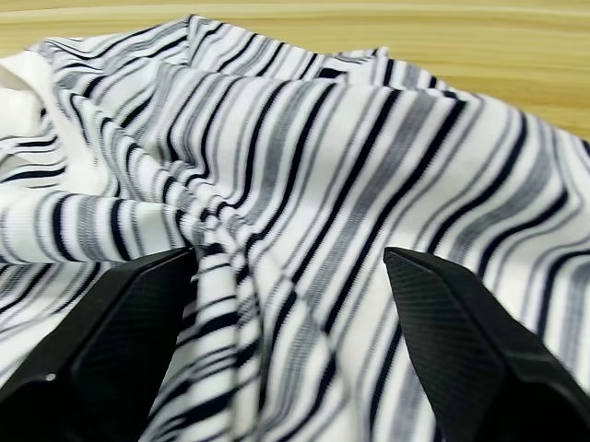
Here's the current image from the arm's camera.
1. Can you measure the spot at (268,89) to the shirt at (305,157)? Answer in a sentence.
A string stretched from the spot at (268,89) to the shirt at (305,157) would measure 3.1 centimetres.
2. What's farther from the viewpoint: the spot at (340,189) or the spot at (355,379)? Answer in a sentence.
Of the spot at (340,189) and the spot at (355,379), the one sitting further away is the spot at (340,189).
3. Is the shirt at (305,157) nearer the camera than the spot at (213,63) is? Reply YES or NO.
YES
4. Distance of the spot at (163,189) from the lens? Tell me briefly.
The depth of the spot at (163,189) is 11.1 centimetres.
